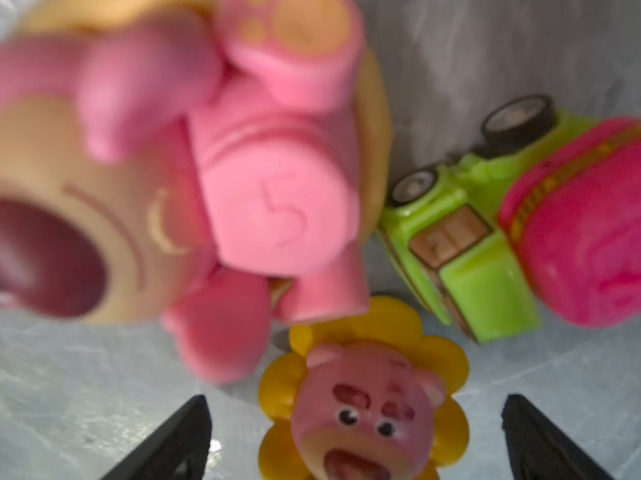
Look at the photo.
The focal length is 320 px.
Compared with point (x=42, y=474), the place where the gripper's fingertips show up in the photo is higher.
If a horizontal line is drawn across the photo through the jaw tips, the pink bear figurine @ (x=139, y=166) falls above it.
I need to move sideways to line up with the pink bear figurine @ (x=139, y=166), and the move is 0.021 metres to the left.
